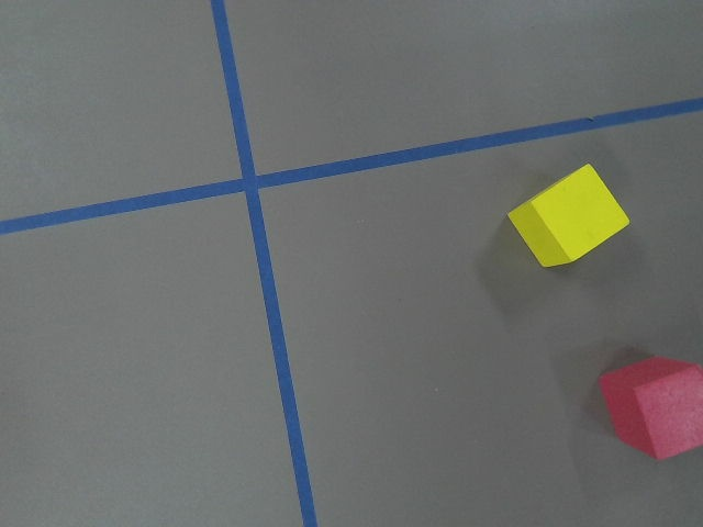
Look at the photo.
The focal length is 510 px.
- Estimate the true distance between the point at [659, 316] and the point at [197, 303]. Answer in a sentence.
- The real-world distance between the point at [659, 316] and the point at [197, 303] is approximately 35.4 centimeters.
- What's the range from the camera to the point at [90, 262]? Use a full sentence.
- The camera's distance to the point at [90, 262] comes out to 38.4 centimeters.
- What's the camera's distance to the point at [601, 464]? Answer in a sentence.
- The point at [601, 464] appears at a camera distance of 38.6 centimeters.
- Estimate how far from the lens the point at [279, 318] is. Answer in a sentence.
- The camera sees the point at [279, 318] at a depth of 38.5 centimeters.
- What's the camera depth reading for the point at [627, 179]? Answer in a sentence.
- In camera coordinates, the point at [627, 179] has a depth of 39.7 centimeters.
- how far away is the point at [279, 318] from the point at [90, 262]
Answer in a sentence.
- The segment joining the point at [90, 262] and the point at [279, 318] has a length of 14.8 centimeters.
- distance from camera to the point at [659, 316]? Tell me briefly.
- The scene depth at the point at [659, 316] is 39.3 centimeters.
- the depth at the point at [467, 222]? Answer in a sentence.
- The range from the camera to the point at [467, 222] is 39.2 centimeters.
